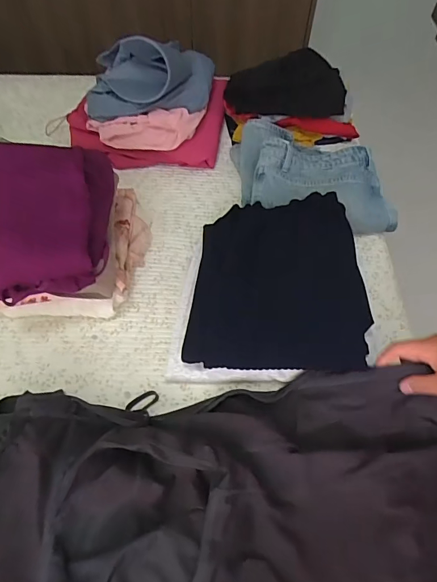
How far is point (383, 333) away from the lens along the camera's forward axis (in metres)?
0.654

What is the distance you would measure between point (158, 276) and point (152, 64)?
465 mm

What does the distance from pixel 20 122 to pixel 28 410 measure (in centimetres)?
72.9

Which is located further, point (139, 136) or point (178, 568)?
point (139, 136)

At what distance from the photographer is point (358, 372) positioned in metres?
0.541

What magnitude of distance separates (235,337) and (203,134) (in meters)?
0.479

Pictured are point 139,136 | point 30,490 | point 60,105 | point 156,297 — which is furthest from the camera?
point 60,105

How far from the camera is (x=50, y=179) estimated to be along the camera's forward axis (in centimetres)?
56.0

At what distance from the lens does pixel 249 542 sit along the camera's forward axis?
0.488 metres

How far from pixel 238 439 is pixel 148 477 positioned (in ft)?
0.416

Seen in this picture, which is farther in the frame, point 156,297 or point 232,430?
point 156,297

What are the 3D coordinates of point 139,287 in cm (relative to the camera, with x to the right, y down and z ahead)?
(-13.9, -0.5, 69.8)

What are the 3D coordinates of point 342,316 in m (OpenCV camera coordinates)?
(0.178, 0.037, 0.568)

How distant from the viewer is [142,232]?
0.706 m

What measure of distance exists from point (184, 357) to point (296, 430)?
19.0cm

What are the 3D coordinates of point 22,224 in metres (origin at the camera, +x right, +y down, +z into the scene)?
(-0.270, -0.091, 0.546)

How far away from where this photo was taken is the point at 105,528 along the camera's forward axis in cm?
44.8

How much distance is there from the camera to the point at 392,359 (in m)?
0.505

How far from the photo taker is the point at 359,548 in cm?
49.4

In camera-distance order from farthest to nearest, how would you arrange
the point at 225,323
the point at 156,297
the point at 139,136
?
the point at 139,136
the point at 156,297
the point at 225,323

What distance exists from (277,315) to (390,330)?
215 millimetres

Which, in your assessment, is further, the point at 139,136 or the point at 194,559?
the point at 139,136

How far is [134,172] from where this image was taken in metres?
0.854
